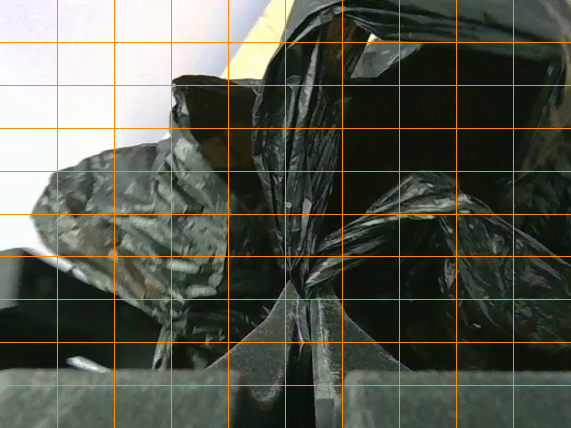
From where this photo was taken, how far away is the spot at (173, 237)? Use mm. 130
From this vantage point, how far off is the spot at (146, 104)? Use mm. 651
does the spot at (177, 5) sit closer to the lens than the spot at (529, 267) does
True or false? false
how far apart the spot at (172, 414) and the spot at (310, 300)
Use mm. 88
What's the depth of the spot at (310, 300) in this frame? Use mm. 119
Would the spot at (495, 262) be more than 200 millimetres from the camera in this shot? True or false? false
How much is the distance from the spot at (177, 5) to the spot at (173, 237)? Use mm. 559
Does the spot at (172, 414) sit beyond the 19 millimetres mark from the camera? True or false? true
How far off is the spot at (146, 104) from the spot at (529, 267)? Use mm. 610
